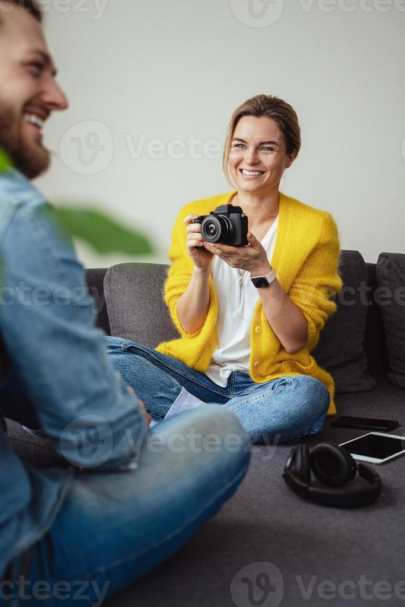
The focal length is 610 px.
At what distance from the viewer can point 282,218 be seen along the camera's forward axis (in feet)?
6.05

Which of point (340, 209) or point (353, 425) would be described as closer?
point (353, 425)

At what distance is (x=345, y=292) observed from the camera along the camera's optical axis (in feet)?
7.02

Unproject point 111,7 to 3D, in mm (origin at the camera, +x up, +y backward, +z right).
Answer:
(1158, -2398, -355)

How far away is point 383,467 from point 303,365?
42 centimetres

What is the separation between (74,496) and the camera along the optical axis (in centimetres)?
77

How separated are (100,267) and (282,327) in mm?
879

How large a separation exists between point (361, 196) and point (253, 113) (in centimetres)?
79

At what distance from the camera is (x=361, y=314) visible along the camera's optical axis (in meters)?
2.15

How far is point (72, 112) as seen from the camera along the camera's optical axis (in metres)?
2.46

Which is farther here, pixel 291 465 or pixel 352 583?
pixel 291 465

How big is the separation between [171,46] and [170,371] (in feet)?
4.49

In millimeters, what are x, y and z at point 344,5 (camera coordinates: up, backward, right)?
(1139, -2344, 540)

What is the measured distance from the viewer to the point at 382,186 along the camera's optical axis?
2.42 meters

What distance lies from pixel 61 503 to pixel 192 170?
190 cm

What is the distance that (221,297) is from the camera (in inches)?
71.9

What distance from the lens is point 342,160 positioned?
2.41 m

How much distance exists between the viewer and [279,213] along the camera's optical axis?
1860mm

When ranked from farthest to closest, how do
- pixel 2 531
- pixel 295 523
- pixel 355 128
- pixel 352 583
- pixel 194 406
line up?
1. pixel 355 128
2. pixel 194 406
3. pixel 295 523
4. pixel 352 583
5. pixel 2 531

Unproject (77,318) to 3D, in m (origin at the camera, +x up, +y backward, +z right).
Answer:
(-0.02, -0.70, -0.14)

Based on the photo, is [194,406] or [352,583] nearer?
[352,583]

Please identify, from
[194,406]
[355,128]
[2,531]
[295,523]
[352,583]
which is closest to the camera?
[2,531]

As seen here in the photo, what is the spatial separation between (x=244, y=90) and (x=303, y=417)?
1.42 m
